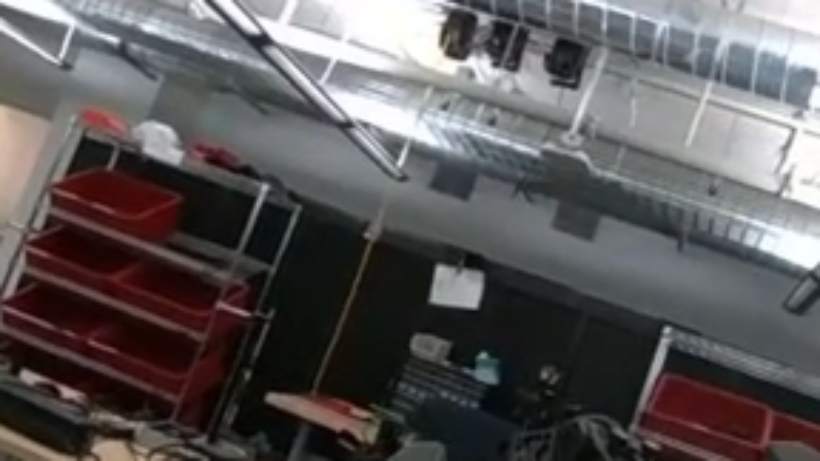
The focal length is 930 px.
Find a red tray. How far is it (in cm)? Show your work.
Position in the image: (103, 194)
Endpoints: (60, 182), (177, 221)
Apparent span = sqrt((177 - 60)^2 + (221 - 182)^2) = 123 px
Real span ≈ 67.9 cm
Depth = focal length * real span / apparent span = 930 * 67.9 / 123 = 513.4 cm
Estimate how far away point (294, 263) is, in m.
5.23
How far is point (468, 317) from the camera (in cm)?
506.7
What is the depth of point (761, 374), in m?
4.77
